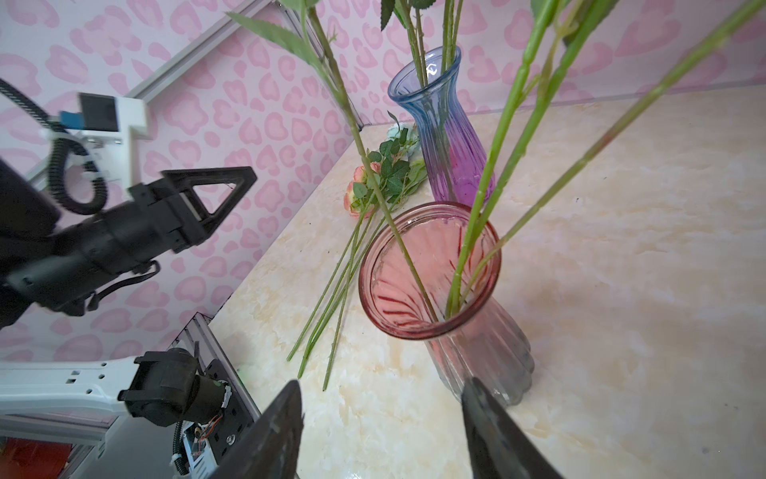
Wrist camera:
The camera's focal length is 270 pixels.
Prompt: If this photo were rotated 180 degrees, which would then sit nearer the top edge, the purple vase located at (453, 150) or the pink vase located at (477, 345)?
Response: The pink vase

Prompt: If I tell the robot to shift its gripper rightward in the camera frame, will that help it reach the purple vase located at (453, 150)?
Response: Yes

